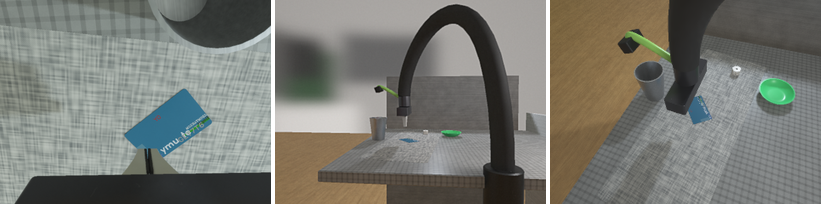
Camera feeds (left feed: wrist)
Find the distance between the spot at pixel (44, 5) and the camera.
[A] 319mm
[B] 188mm
[C] 110mm
Answer:
[B]
Find the distance between the spot at pixel (117, 65) and the camera.
[A] 700mm
[B] 383mm
[C] 1281mm
[D] 209mm
Answer:
[D]
Find the distance between the card at pixel (170, 125) and the camera.
[A] 235mm
[B] 125mm
Answer:
[A]
Find the distance between the cup at pixel (221, 9) and the camera.
[A] 158mm
[B] 98mm
[C] 256mm
Answer:
[A]
Find the distance between the spot at pixel (245, 183) and the camera.
[A] 66mm
[B] 109mm
Answer:
[B]
Find the distance between the spot at pixel (194, 72) and the camera.
[A] 105mm
[B] 434mm
[C] 214mm
[D] 52mm
Answer:
[C]
what depth is the spot at pixel (49, 1) at
[A] 187mm
[B] 118mm
[C] 470mm
[D] 296mm
Answer:
[A]
